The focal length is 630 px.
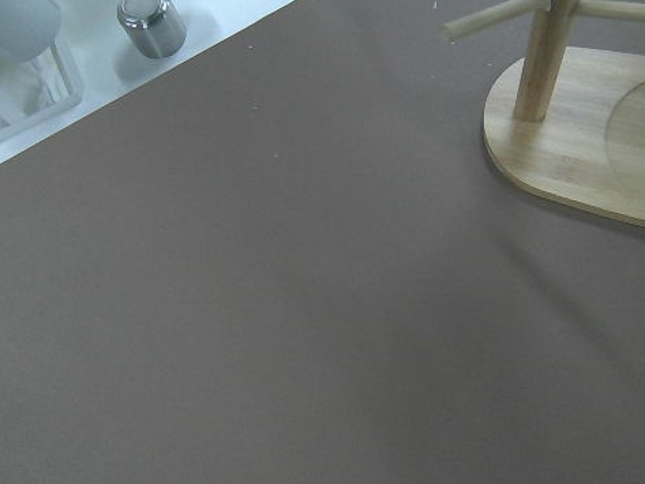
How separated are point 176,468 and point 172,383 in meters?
0.058

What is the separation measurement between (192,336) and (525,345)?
0.778 ft

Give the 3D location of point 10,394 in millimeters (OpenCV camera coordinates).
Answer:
(-230, 113, 474)

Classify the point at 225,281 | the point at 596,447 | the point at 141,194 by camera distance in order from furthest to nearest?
the point at 141,194, the point at 225,281, the point at 596,447

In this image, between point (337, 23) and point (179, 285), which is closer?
point (179, 285)

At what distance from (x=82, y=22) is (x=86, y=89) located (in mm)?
91

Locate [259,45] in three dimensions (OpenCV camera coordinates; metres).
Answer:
(-0.053, -0.168, 0.555)

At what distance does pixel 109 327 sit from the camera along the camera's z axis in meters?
0.481

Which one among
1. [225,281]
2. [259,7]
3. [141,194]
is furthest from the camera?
[259,7]

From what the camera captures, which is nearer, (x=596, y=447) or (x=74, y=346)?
(x=596, y=447)

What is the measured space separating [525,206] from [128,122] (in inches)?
13.08

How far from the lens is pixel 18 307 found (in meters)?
0.500

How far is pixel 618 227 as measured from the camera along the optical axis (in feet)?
1.460

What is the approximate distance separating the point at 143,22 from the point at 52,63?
0.412ft

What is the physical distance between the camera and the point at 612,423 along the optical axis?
398 mm

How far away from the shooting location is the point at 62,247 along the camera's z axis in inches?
20.20

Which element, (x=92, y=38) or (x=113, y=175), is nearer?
(x=113, y=175)

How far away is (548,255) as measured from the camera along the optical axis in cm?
44.6

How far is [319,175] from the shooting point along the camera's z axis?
49.9 centimetres

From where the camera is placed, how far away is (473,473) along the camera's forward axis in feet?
1.314

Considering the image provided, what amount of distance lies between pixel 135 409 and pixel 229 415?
2.73 inches

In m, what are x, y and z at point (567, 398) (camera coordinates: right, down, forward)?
(0.162, 0.104, 0.408)

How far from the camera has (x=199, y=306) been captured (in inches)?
18.72
